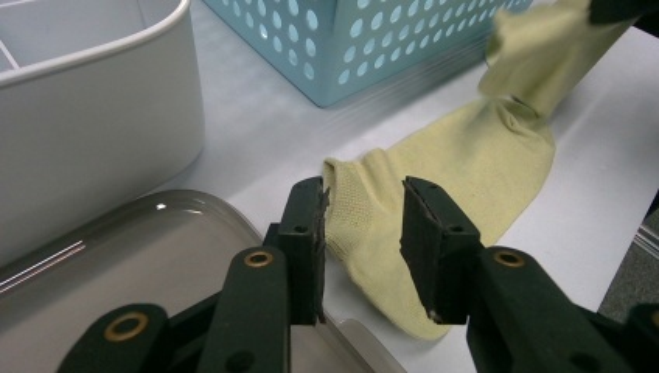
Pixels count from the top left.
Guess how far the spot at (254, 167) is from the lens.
17.6 centimeters

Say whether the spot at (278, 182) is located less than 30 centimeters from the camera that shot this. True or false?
true

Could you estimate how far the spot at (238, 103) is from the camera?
20.1 centimeters

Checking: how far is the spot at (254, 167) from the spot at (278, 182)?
1.6 centimeters

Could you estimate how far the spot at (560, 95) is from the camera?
21.0 centimeters

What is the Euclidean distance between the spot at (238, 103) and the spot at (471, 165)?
14.0 centimeters

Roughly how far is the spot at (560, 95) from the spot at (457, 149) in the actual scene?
8.0 centimeters

